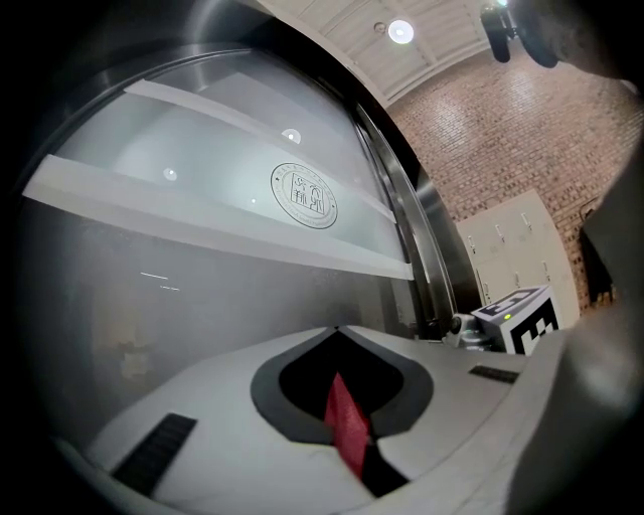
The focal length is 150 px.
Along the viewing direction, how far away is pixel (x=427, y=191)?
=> 49.4 inches
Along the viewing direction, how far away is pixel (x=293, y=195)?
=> 8.2 inches
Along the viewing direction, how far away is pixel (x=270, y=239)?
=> 6.3 inches
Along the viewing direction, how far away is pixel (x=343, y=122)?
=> 22.7 inches
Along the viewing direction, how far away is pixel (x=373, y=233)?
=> 13.2 inches
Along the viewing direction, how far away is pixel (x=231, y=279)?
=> 4.8 inches
